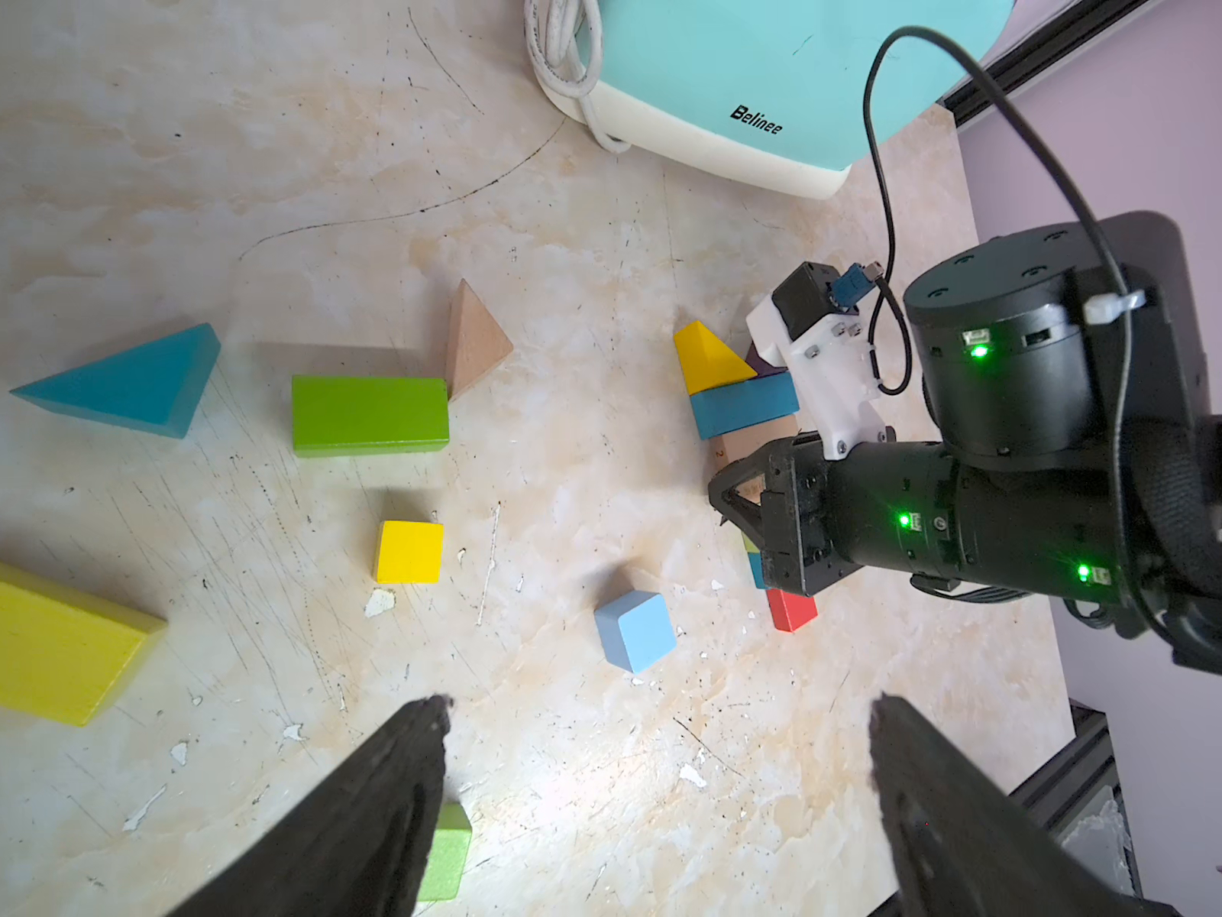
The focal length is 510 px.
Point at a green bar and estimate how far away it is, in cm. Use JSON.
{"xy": [350, 415], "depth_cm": 21.6}
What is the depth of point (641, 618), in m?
0.27
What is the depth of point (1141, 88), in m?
0.55
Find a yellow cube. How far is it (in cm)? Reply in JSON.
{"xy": [411, 542], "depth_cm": 22.5}
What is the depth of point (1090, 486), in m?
0.17
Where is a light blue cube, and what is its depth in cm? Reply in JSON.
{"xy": [635, 628], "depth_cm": 27.1}
